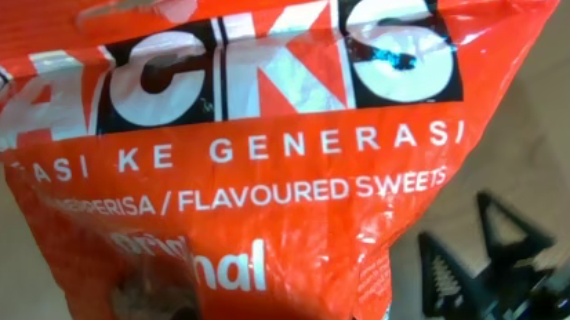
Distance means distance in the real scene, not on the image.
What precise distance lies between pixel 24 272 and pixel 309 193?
0.40m

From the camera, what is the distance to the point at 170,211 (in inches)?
2.89

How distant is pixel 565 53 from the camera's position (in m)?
0.76

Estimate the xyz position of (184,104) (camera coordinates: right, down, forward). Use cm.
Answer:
(-1.7, -1.0, 7.7)

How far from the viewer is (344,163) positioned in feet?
0.24

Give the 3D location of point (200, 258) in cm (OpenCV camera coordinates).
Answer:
(-1.4, 1.6, 7.2)

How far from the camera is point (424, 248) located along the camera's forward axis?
39.9 cm

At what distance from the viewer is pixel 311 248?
0.07 metres

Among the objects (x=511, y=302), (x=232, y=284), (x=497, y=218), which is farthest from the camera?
(x=497, y=218)

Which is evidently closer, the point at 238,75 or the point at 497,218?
the point at 238,75

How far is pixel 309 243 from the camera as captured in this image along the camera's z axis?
0.07 metres

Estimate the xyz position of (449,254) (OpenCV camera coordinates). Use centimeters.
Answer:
(13.9, 8.1, 39.0)

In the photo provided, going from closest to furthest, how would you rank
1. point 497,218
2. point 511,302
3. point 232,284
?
1. point 232,284
2. point 511,302
3. point 497,218

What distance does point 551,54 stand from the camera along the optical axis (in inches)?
29.85

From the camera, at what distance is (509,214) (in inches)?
18.09

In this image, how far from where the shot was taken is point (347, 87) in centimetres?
7.5

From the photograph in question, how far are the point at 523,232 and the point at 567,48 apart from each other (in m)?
0.46

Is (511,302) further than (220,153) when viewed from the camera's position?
Yes

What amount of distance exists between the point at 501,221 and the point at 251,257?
1.475ft

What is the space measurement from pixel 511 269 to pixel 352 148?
0.40 m

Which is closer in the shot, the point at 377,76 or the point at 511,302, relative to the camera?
the point at 377,76
